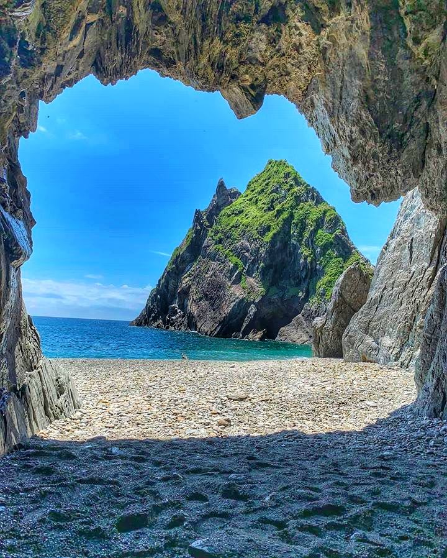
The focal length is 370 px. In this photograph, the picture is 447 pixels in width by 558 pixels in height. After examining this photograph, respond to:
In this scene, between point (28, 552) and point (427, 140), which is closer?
point (28, 552)

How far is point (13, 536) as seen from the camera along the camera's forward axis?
320 cm

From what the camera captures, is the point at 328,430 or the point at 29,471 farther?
the point at 328,430

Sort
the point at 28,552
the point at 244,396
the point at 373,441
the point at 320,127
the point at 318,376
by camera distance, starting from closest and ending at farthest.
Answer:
1. the point at 28,552
2. the point at 373,441
3. the point at 320,127
4. the point at 244,396
5. the point at 318,376

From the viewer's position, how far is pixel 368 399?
10.3 meters

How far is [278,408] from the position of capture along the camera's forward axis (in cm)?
959

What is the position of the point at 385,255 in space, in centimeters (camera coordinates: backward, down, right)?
(-1925, -126, 855)

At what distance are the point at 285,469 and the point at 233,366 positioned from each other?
15.0 m

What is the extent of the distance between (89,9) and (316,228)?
67.2m

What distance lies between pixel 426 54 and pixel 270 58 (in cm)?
305

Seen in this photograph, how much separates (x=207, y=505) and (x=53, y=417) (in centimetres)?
512

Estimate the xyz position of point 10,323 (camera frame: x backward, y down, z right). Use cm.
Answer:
(-662, 80, -386)

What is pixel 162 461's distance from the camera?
5.51 metres

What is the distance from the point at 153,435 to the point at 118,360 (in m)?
18.0

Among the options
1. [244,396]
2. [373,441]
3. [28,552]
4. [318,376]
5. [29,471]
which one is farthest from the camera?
[318,376]

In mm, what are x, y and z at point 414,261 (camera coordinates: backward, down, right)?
(-15969, -773, 8338)

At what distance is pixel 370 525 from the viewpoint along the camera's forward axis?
346 cm

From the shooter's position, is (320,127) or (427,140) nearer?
(427,140)

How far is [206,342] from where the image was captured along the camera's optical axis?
164 feet

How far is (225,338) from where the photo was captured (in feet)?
219

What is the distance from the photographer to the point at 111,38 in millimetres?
7156

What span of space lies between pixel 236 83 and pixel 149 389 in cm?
936

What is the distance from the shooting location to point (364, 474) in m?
4.82
